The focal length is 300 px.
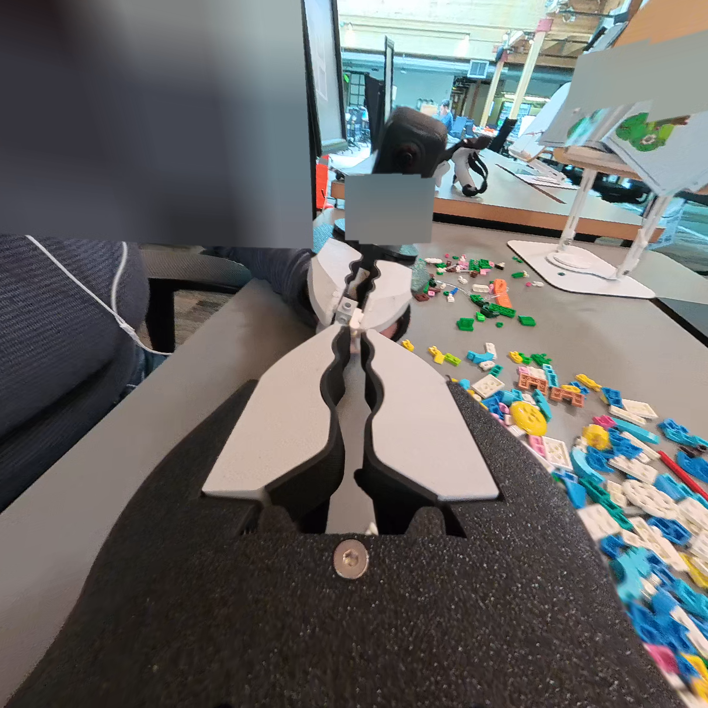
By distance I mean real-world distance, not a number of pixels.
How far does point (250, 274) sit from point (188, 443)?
421 millimetres

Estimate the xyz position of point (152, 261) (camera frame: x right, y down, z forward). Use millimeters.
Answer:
(-311, -142, 457)

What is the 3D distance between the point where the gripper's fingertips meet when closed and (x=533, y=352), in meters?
0.270

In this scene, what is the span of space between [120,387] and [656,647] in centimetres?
42.9

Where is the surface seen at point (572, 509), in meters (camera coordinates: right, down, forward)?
(0.044, 0.032, 0.060)

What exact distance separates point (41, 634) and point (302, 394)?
169 millimetres

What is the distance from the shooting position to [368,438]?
0.248 feet

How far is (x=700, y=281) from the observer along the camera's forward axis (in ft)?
1.771

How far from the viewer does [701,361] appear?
1.115 ft

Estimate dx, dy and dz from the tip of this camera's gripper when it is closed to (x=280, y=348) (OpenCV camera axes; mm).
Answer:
(-74, 5, 151)

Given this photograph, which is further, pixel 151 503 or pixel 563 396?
pixel 563 396

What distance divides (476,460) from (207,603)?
5.8 cm

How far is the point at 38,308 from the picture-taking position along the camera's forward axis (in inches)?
7.65

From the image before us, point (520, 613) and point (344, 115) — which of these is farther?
point (344, 115)

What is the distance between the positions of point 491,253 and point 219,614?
63.4cm

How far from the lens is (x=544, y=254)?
1.871ft

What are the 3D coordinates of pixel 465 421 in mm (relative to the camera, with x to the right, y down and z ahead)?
(30, 18, 80)

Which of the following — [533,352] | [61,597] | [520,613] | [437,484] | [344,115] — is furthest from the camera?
[344,115]

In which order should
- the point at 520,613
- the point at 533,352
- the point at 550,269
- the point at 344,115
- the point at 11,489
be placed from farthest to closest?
1. the point at 344,115
2. the point at 550,269
3. the point at 533,352
4. the point at 11,489
5. the point at 520,613

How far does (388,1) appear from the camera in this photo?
4.746m

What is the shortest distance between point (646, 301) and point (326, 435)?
0.599 metres

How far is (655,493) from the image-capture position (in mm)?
199

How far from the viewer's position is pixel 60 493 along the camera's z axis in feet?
0.572

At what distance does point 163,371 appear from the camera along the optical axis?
0.257m

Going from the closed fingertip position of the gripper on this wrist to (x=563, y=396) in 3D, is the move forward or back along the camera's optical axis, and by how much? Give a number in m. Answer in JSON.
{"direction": "forward", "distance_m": 0.125}

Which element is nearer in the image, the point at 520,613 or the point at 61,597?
the point at 520,613

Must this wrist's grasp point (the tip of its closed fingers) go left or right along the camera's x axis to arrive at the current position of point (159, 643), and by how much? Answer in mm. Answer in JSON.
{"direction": "left", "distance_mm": 27}
